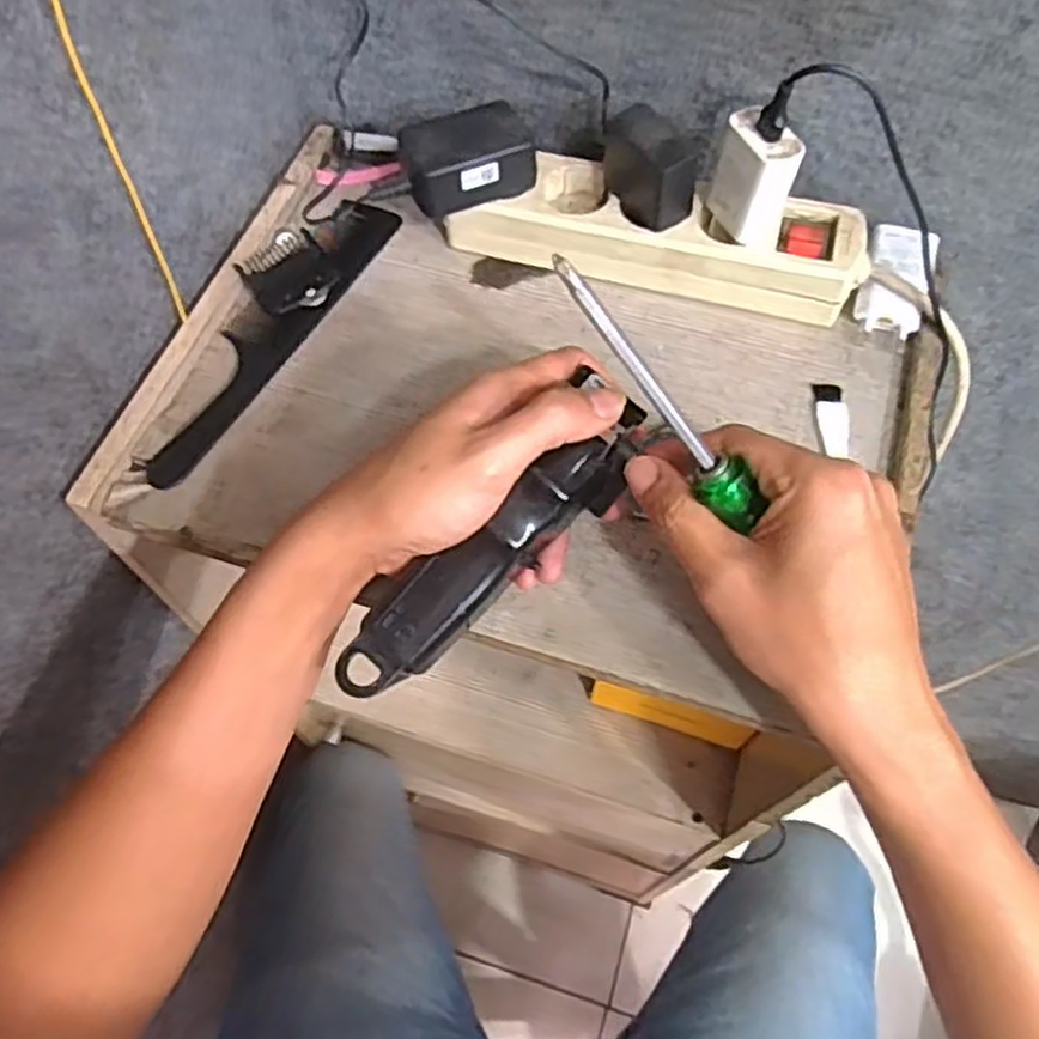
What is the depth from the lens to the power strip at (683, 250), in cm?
47.7
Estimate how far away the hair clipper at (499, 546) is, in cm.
37.0
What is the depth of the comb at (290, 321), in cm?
47.6
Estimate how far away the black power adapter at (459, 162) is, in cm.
45.8
